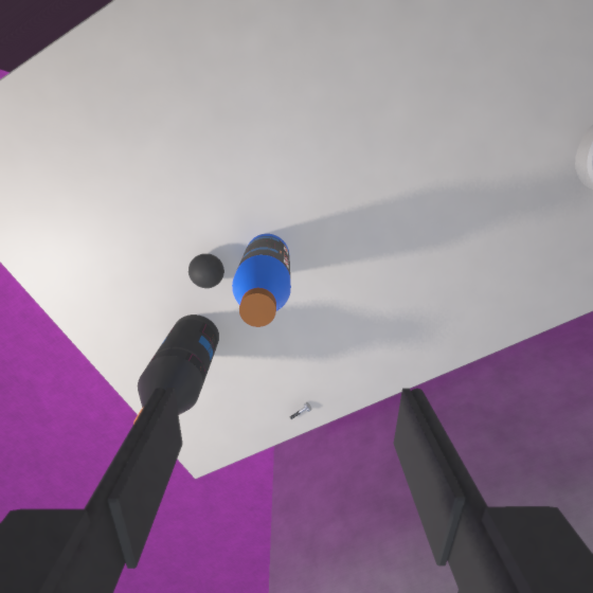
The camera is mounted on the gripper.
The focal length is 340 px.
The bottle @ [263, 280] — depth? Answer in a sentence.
The estimated depth of the bottle @ [263, 280] from the camera is 29.3 centimetres.

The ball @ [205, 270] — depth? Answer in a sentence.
The estimated depth of the ball @ [205, 270] from the camera is 39.3 centimetres.

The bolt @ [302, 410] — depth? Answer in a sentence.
The estimated depth of the bolt @ [302, 410] from the camera is 51.4 centimetres.

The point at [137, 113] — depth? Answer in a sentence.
The estimated depth of the point at [137, 113] from the camera is 36.7 centimetres.

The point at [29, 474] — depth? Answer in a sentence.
The estimated depth of the point at [29, 474] from the camera is 136.2 centimetres.

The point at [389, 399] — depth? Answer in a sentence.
The estimated depth of the point at [389, 399] from the camera is 90.3 centimetres.

